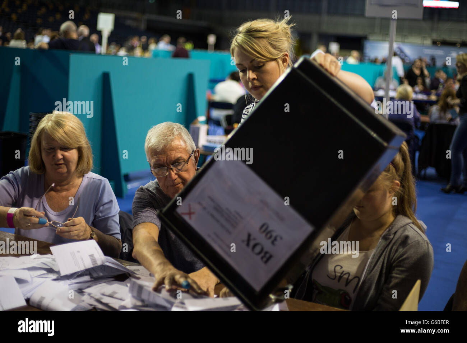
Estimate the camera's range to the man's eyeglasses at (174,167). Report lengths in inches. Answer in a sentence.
The estimated depth of the man's eyeglasses at (174,167) from the camera is 80 inches.

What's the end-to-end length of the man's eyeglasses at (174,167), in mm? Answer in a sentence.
The physical length of the man's eyeglasses at (174,167) comes to roughly 149 millimeters.

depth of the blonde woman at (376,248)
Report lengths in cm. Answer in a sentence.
The distance between the lens and the blonde woman at (376,248) is 189 centimeters.

